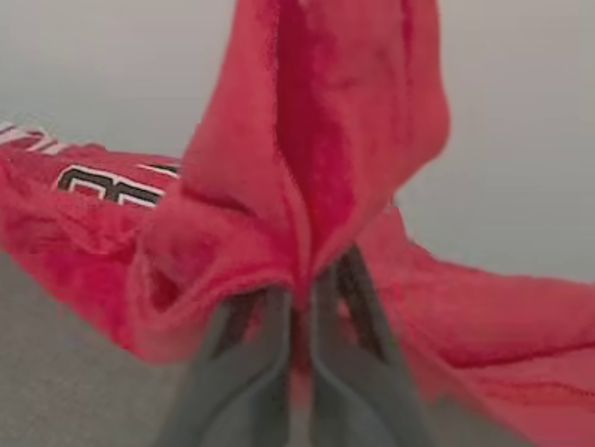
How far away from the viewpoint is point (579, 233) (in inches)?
17.68

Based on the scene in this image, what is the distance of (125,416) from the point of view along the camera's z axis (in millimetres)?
250

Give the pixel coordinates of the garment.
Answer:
(42, 213)

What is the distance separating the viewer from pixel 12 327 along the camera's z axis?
27.4 centimetres

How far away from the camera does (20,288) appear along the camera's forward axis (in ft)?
0.94

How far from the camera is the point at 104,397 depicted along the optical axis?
25.5cm
